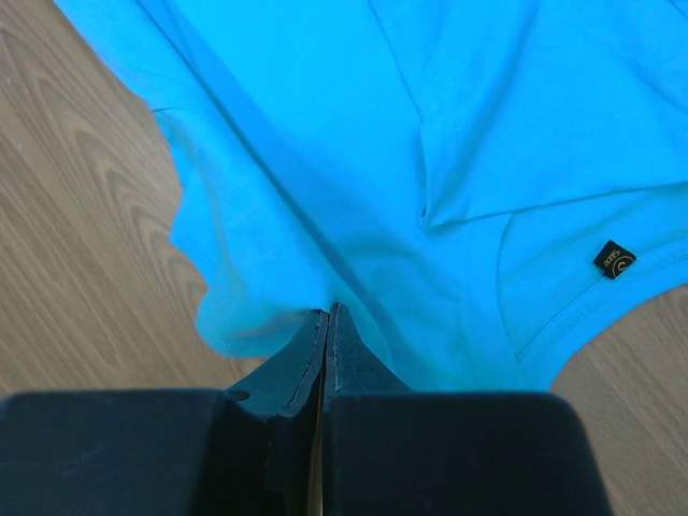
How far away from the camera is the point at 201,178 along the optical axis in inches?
9.58

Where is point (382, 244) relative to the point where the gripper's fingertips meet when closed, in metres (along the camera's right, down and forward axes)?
(0.025, -0.028, 0.085)

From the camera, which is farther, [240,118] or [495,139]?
[240,118]

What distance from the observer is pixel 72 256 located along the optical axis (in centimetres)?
28.1

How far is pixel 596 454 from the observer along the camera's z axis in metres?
0.230

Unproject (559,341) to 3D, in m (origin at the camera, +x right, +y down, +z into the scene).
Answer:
(0.114, 0.043, 0.226)

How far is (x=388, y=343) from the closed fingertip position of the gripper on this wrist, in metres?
0.100

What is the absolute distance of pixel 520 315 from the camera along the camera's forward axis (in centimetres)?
22.6

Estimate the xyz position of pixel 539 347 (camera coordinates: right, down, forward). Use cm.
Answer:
(10.4, 4.7, 22.7)

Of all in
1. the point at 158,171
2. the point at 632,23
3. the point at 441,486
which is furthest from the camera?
the point at 158,171

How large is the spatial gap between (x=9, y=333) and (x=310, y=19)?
288mm

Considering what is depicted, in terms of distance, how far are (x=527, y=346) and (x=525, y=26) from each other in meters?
0.168

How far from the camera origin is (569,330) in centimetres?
22.5

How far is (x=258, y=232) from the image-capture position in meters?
0.218

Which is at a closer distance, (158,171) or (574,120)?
(574,120)

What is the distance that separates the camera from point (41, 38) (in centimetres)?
27.9

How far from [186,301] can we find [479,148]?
0.642ft

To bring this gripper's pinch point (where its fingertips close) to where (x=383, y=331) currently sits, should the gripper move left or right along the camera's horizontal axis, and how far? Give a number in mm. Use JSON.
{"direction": "right", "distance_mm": 26}

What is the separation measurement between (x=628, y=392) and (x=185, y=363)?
0.846ft

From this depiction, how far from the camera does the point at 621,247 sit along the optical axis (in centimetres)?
21.4

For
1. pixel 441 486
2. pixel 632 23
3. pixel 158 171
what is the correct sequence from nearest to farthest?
pixel 441 486, pixel 632 23, pixel 158 171

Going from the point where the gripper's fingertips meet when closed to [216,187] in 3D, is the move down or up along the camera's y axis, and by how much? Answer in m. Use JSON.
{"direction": "up", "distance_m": 0.059}

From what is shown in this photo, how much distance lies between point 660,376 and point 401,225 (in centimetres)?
15.9

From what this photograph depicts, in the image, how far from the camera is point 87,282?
0.279 m

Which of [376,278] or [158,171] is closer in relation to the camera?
[376,278]

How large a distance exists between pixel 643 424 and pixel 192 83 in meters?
0.314

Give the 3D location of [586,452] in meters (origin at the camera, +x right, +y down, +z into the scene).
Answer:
(0.018, 0.014, 0.031)
